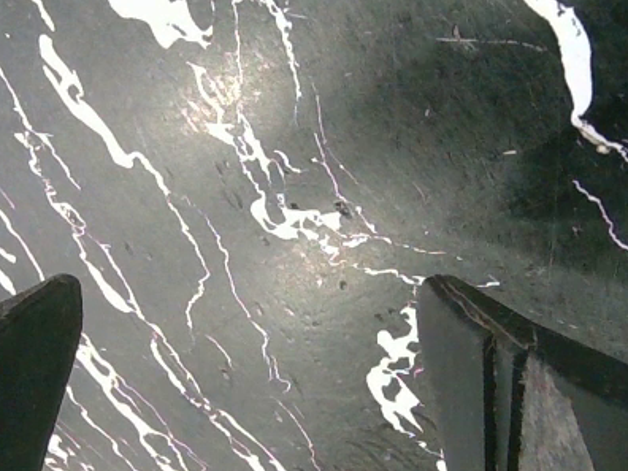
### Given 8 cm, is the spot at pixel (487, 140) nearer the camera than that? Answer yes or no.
no

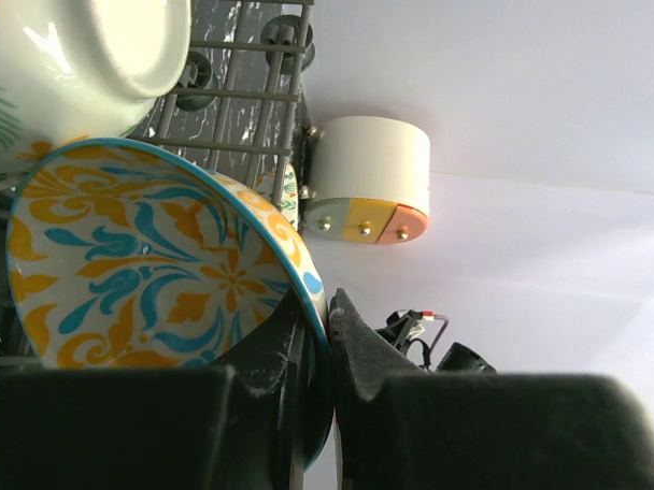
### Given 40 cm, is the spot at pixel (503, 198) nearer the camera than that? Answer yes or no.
no

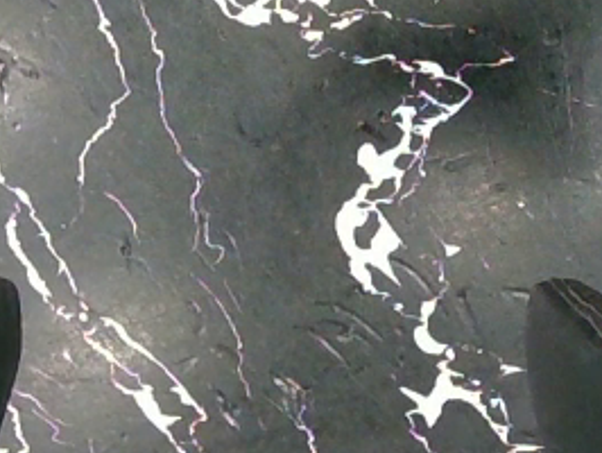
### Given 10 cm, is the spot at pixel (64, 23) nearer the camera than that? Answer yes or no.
no

